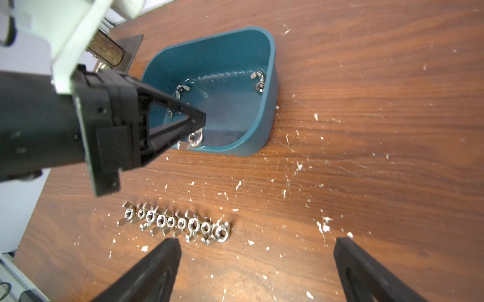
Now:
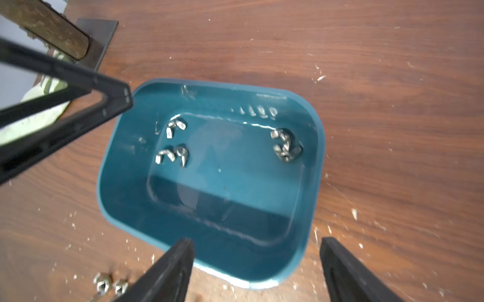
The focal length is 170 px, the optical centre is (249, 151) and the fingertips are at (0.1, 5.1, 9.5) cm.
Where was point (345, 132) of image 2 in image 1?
[306, 62]
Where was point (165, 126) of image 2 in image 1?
[175, 90]
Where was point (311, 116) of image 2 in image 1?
[268, 39]
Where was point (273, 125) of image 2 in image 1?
[252, 68]
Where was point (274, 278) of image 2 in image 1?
[244, 137]
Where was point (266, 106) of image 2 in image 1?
[241, 48]
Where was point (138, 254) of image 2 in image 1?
[155, 186]
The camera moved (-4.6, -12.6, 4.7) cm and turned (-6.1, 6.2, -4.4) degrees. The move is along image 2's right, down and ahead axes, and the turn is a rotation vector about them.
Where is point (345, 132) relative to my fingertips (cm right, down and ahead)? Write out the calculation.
Match in image 1: (306, 62)
Lens distortion: small, but non-square pixels can throw off triangulation
Depth ≈ 20.6 cm
Right of the camera = (x − centre x) × depth / focal length = (345 − 249) × 20.6 / 170 = 11.6 cm
Down from the camera = (y − centre y) × depth / focal length = (132 − 151) × 20.6 / 170 = -2.3 cm
Offset = (right, down, depth) − fingertips = (11.6, -2.3, 20.6) − (0.1, 5.1, 9.5) = (11.5, -7.4, 11.1) cm
Between the fingers? no
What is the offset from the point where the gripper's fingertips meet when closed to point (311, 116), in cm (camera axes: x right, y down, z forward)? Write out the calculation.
Match in image 1: (268, 39)
Lens distortion: small, but non-square pixels can throw off triangulation
Depth ≈ 15.5 cm
Right of the camera ≈ 5.7 cm
Down from the camera ≈ -3.0 cm
Offset = (right, down, depth) − fingertips = (5.7, -3.0, 15.5) − (0.1, 5.1, 9.5) = (5.6, -8.1, 6.0) cm
Between the fingers? no
